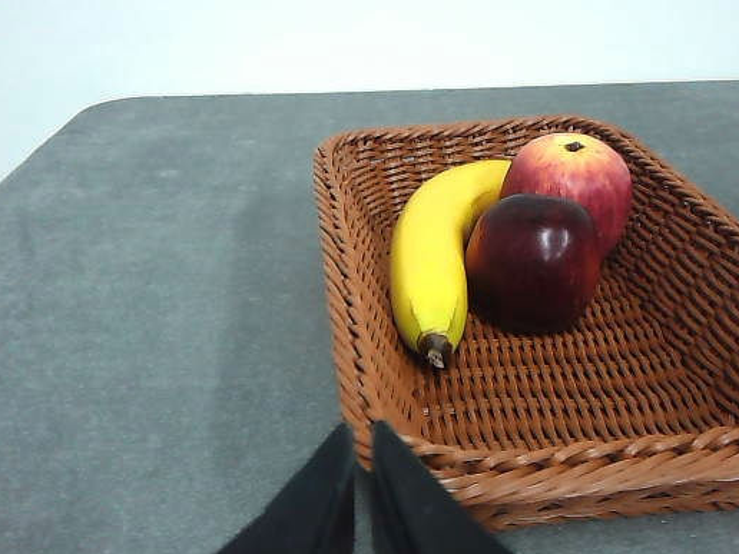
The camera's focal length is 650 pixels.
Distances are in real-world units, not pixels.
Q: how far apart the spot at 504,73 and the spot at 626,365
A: 49.7 cm.
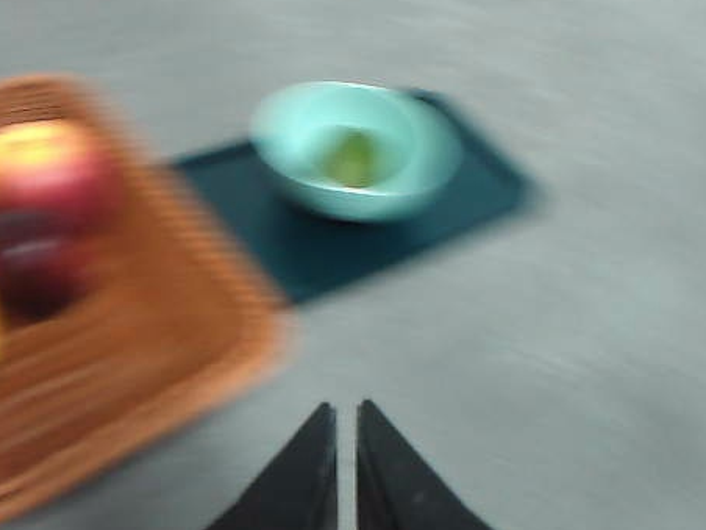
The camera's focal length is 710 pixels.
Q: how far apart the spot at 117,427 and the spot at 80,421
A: 6.8 cm.
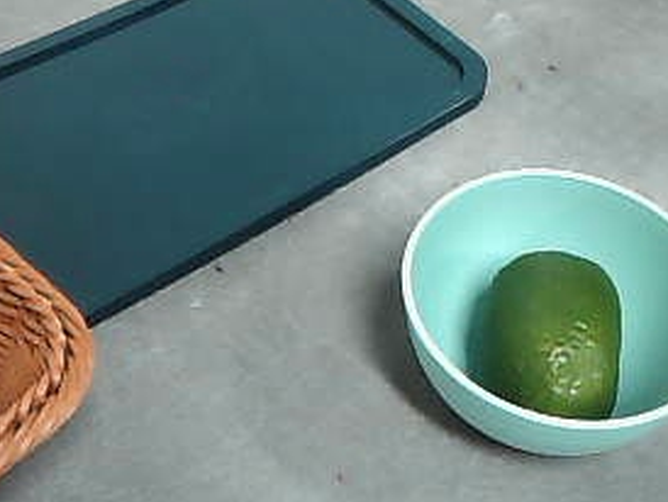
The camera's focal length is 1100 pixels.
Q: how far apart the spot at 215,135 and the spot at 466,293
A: 14.9 cm.
